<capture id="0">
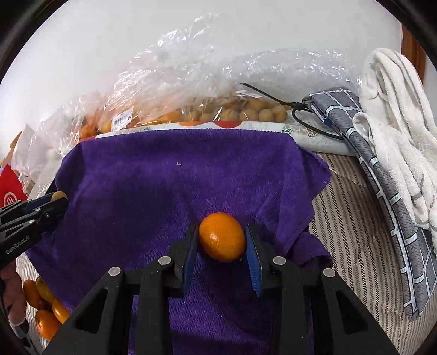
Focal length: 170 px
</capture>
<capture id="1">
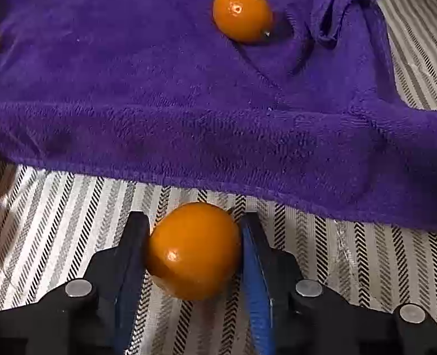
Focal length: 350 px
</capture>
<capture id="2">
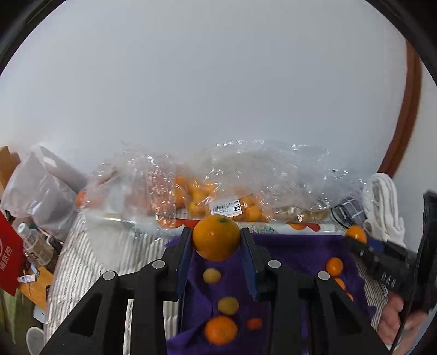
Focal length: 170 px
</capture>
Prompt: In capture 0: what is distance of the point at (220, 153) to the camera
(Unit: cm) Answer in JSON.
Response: {"answer_cm": 17.5}

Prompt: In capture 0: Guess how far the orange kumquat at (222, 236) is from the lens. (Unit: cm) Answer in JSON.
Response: {"answer_cm": 10.2}

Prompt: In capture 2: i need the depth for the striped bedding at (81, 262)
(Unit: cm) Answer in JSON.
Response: {"answer_cm": 20.2}

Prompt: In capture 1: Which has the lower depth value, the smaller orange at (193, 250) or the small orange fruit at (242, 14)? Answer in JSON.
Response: {"answer": "smaller orange"}

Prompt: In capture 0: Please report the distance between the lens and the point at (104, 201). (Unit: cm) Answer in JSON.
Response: {"answer_cm": 16.5}

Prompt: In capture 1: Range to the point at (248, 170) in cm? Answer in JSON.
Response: {"answer_cm": 13.1}

